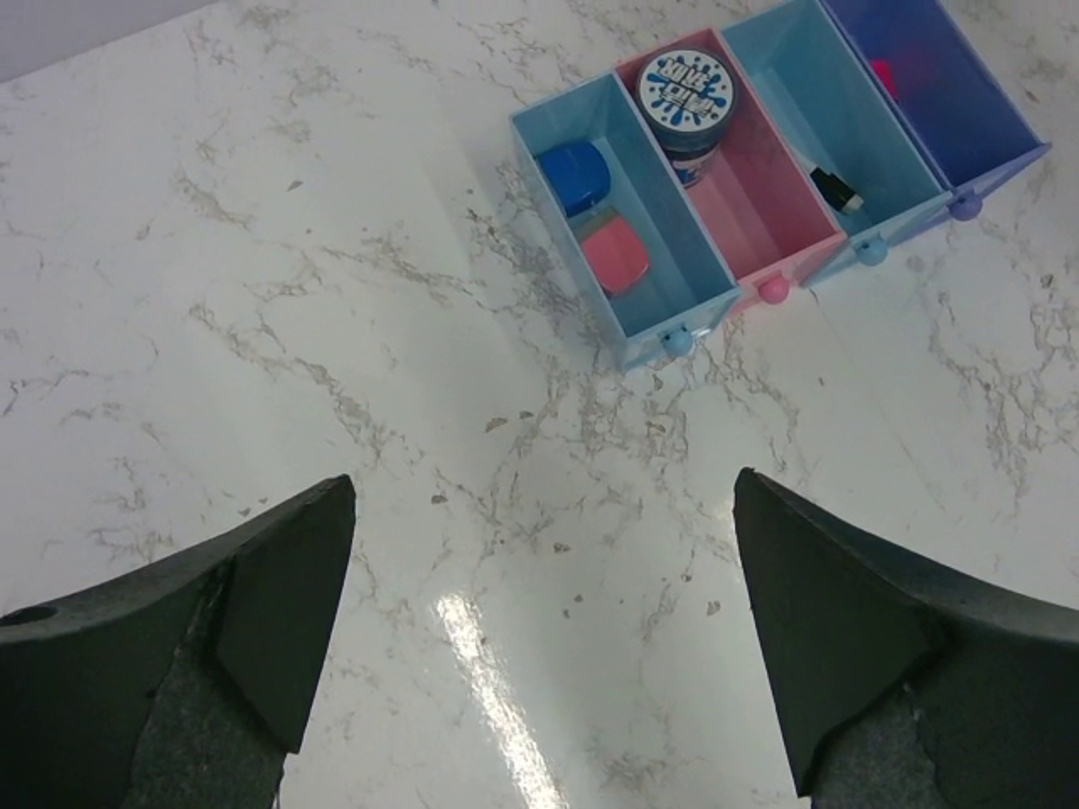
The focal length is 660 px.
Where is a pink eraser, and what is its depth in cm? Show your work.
Pixel: (616, 253)
Edges: (597, 231), (635, 282)
Size in pixels = √((635 - 597)² + (282 - 231)²) = 64 px
Actual size ≈ 4.3 cm
Depth = focal length × actual size / size in pixels = 660 × 4.3 / 64 = 44.3 cm
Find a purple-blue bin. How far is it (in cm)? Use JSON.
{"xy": [975, 142], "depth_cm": 45.0}
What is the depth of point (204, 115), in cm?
48.4
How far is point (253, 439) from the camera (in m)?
0.436
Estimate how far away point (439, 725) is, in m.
0.403
